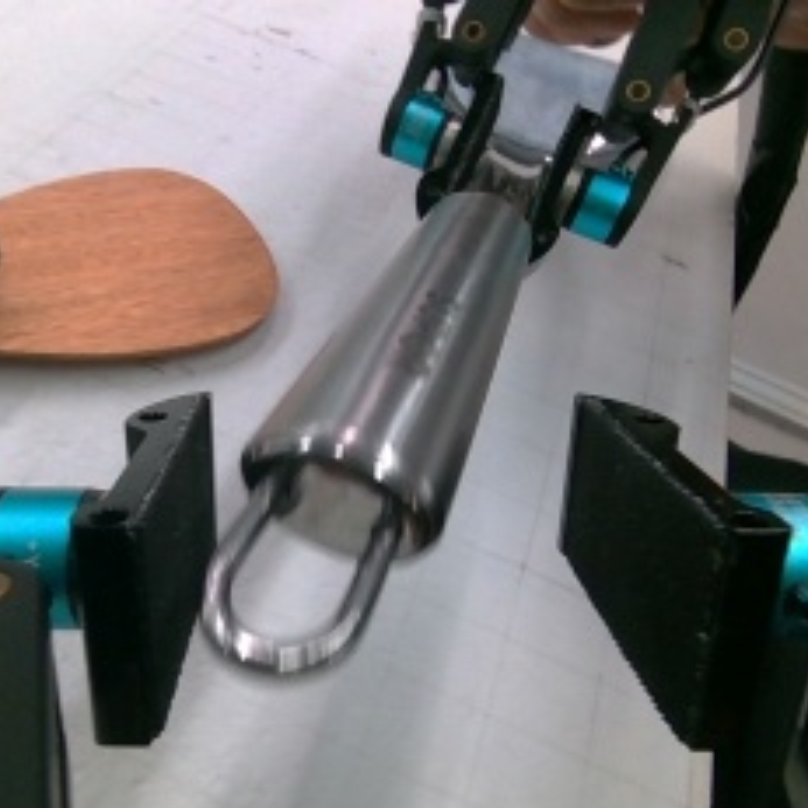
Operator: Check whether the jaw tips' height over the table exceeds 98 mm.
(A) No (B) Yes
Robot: A
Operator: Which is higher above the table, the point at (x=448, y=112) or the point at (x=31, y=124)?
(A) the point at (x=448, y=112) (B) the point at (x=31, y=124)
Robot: A
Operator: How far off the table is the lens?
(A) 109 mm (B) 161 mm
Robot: B
